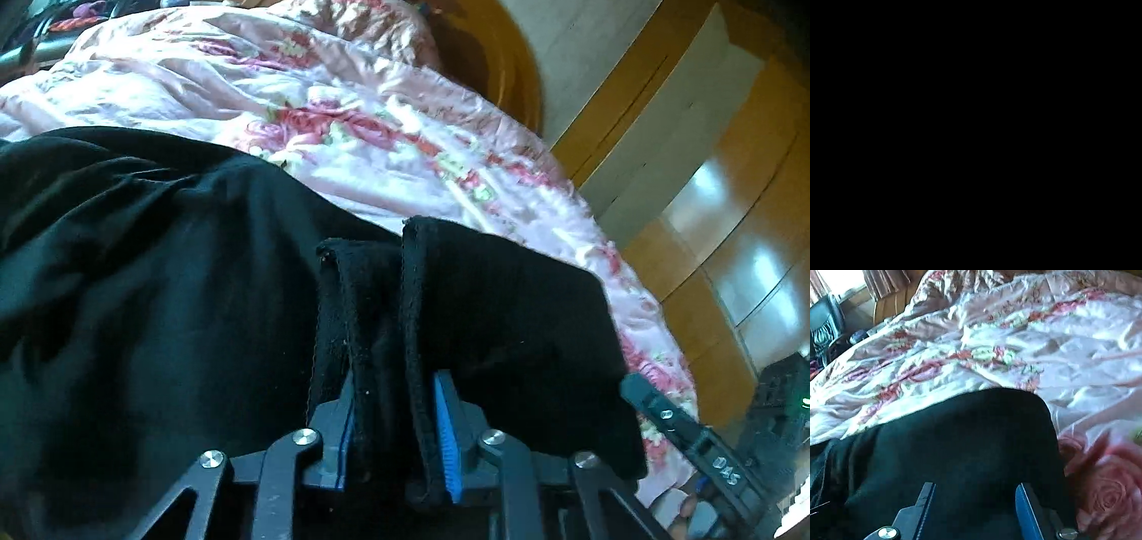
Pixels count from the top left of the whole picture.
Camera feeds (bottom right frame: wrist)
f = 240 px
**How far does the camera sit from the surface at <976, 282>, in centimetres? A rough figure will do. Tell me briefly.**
From where the picture was taken, the surface at <976, 282> is about 117 cm away.

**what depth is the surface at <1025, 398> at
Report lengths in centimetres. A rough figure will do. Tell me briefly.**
The z-distance from the camera to the surface at <1025, 398> is 19 cm.

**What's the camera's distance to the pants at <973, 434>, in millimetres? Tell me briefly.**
In this image, the depth of the pants at <973, 434> is roughly 178 mm.

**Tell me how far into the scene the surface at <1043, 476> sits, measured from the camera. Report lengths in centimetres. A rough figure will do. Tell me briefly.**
Measured from the camera, the surface at <1043, 476> is 14 cm away.

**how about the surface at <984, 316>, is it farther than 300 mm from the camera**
yes

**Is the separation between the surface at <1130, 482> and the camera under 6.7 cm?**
no

